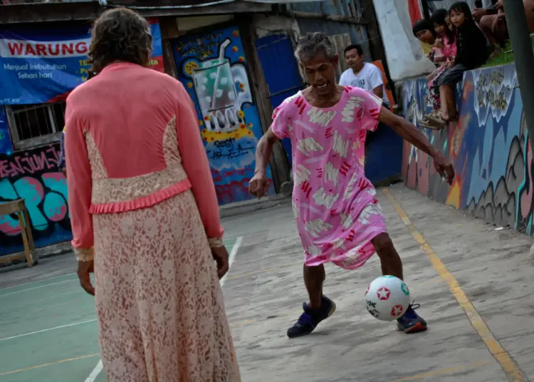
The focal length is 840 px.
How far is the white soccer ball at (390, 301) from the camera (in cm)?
537.5
